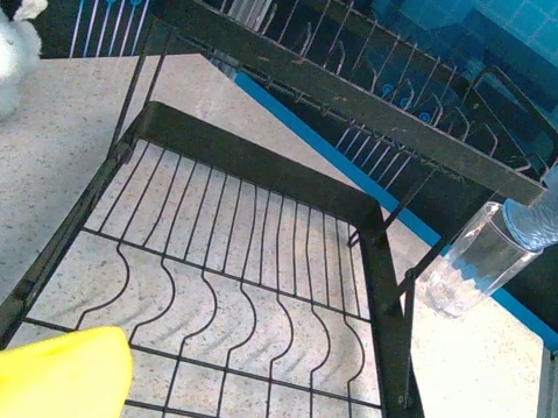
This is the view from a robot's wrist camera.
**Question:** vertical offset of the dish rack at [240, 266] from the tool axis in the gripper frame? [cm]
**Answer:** down by 19.9

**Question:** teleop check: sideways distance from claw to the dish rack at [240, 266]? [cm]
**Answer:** left by 11.3

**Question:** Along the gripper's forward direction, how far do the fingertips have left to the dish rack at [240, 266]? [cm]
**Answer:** 29.6

